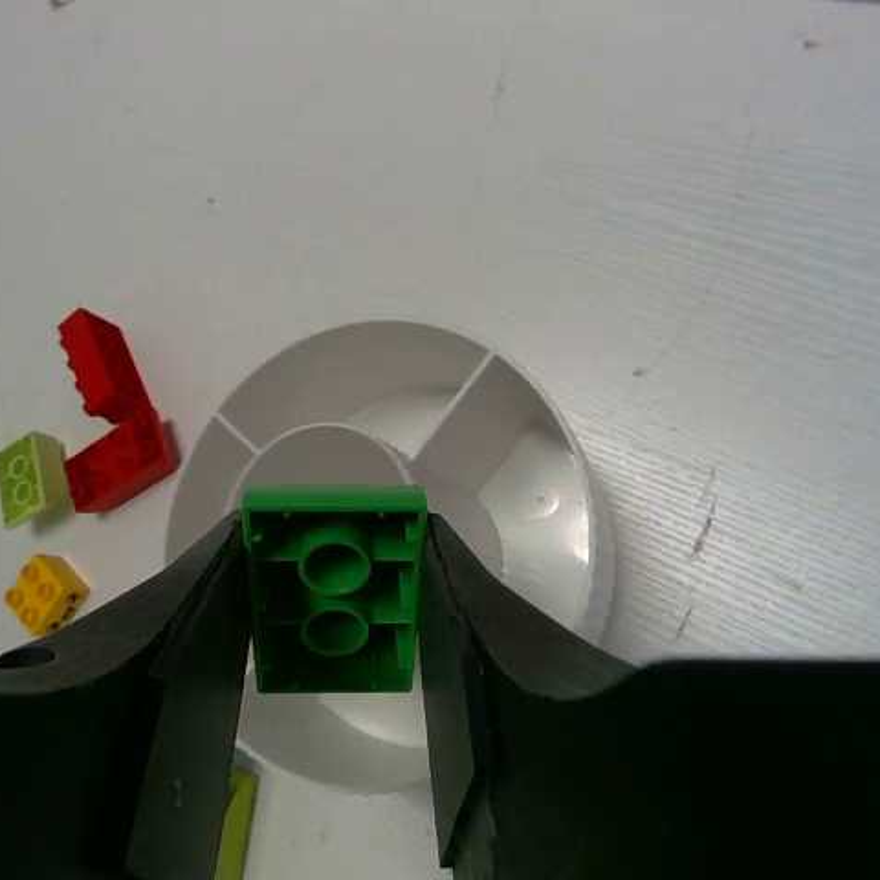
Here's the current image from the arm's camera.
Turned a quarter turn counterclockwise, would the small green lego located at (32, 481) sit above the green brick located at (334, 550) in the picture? no
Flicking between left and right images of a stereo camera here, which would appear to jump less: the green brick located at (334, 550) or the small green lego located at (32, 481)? the small green lego
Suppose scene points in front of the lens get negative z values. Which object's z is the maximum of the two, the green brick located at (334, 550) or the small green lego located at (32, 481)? the green brick
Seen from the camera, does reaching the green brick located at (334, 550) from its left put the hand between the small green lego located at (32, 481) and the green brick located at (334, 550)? yes
